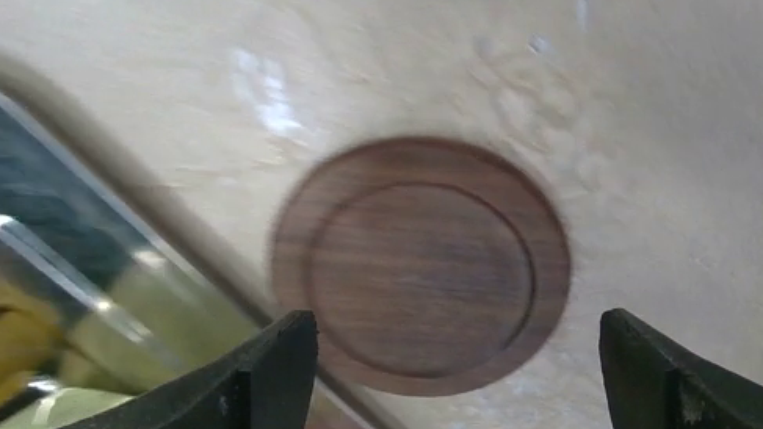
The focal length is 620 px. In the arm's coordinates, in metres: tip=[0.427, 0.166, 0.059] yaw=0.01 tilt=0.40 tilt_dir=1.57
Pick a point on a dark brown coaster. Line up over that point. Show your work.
Dark brown coaster: at (425, 252)
Spot straight below the gripper: (457, 244)
Offset right in the picture ≈ -0.009 m
Offset up in the picture ≈ -0.003 m
Picture right, in the arm's axes = (cos(yaw), sin(yaw)) = (cos(0.01), sin(0.01)) = (1.000, 0.010)
Picture up, in the arm's axes = (-sin(yaw), cos(yaw)) = (-0.010, 1.000)
Move = offset right × picture right + offset up × picture up = -0.009 × (1.000, 0.010) + (-0.003) × (-0.010, 1.000) = (-0.009, -0.003) m
New position = tip + move = (0.427, 0.166) + (-0.009, -0.003) = (0.418, 0.163) m
Length of the move = √((-0.009)² + (-0.003)²) = 0.009 m
Lined up to begin with (within 0.02 m)? 0.009 < 0.02, so yes
